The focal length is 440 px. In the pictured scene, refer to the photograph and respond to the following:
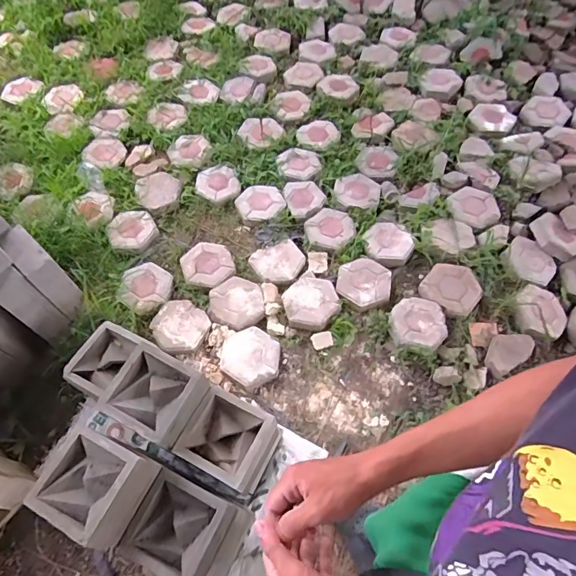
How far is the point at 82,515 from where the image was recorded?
980mm

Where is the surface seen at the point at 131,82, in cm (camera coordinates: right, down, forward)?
(-72.8, -95.5, 202.6)

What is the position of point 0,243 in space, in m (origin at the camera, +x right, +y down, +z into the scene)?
(-0.828, -0.129, 1.252)

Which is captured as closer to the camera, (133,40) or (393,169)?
(393,169)

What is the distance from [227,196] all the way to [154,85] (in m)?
0.70

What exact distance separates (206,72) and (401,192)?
109.3cm

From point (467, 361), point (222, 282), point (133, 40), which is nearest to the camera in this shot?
point (467, 361)

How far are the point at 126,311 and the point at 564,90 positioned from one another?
222.5cm

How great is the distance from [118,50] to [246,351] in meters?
1.61

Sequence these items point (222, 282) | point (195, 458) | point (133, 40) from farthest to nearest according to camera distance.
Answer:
point (133, 40) > point (222, 282) > point (195, 458)

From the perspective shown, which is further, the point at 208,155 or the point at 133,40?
the point at 133,40

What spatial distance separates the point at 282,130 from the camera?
194.8cm

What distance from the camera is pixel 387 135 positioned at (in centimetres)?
192.2

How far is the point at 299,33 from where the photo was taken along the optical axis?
2188 millimetres

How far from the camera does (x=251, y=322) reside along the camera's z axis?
1.55 meters

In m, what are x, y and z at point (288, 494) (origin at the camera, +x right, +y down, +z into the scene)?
(0.001, 0.209, 0.442)

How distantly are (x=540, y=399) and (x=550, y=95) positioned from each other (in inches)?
84.38

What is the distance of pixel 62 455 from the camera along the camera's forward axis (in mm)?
1017

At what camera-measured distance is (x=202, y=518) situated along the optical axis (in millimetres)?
1046

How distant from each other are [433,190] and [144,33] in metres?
1.60

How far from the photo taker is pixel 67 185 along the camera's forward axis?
173.0 cm

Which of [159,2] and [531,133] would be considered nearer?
[531,133]

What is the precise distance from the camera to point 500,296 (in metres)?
1.58
